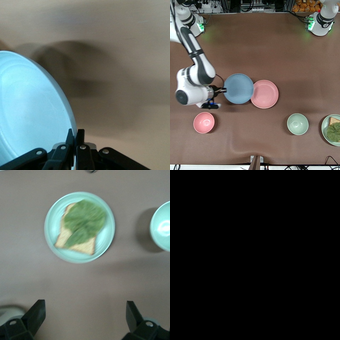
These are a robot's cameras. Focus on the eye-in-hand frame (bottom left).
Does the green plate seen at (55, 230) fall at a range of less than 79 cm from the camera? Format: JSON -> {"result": true}
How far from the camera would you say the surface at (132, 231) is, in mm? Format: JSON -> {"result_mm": 408}
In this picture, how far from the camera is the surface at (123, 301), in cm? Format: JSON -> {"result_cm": 42.7}
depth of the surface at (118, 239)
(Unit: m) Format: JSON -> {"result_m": 0.414}
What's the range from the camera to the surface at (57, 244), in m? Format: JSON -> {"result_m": 0.413}
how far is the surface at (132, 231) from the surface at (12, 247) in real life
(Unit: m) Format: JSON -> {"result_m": 0.379}
